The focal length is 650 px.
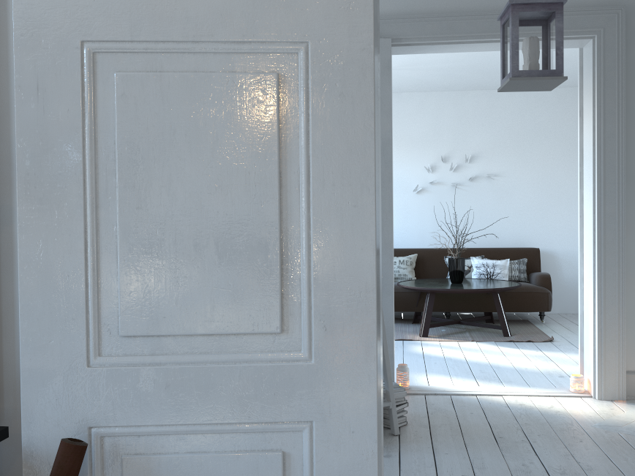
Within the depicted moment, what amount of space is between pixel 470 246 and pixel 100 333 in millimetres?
7298

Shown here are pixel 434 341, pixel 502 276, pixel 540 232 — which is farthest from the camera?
pixel 540 232

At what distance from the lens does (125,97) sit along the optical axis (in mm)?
1211

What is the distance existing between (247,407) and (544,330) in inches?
243

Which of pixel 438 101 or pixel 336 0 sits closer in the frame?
pixel 336 0

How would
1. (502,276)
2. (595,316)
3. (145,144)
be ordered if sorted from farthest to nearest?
(502,276), (595,316), (145,144)

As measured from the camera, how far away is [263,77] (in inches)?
48.0

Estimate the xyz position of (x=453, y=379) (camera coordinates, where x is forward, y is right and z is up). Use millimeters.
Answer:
(4720, 993, -1038)

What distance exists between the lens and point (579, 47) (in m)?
4.32

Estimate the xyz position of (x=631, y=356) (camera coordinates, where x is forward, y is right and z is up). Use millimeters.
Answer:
(4135, 2026, -764)

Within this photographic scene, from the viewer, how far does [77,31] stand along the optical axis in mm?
1206

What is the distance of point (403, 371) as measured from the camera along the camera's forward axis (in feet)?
14.4

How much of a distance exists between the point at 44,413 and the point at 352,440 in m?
0.58

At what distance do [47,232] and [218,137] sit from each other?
36 cm

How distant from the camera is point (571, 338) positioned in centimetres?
628

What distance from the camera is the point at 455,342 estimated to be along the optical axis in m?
6.19

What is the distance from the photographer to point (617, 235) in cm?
408

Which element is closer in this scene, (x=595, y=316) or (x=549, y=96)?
(x=595, y=316)

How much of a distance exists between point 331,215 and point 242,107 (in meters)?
0.26

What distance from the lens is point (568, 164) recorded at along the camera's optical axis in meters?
7.97

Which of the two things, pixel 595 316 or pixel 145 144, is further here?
pixel 595 316

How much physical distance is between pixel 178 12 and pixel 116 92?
7.4 inches

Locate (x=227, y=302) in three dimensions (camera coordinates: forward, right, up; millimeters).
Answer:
(1224, -170, -121)
